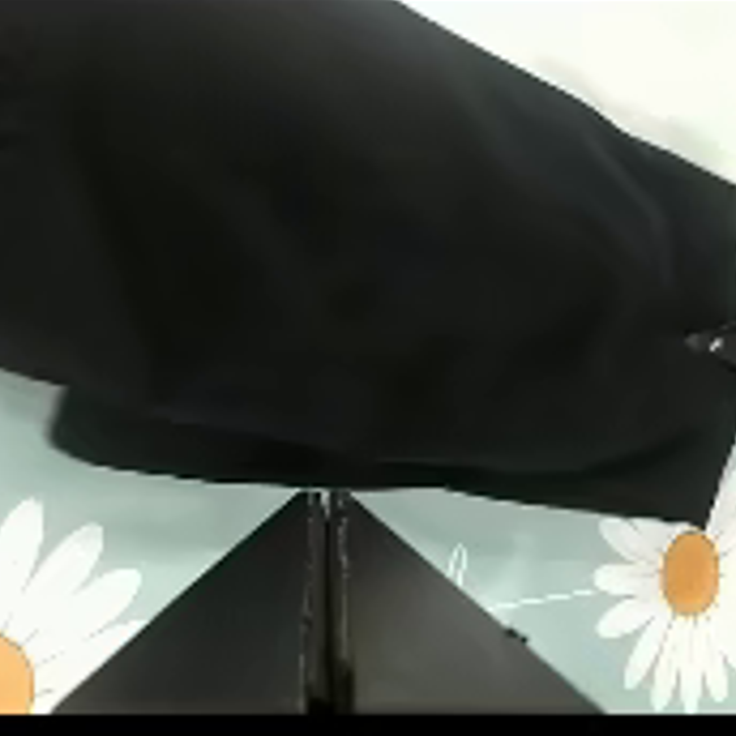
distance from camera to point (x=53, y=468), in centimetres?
Point (x=53, y=468) sits about 31.9 cm away.

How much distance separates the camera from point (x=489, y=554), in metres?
It's 0.407 m away.

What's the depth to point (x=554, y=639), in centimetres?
Roughly 42.2 cm from the viewpoint.

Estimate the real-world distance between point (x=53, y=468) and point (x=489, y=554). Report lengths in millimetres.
176 mm

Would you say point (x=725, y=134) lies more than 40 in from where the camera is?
no

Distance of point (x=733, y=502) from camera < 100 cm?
yes

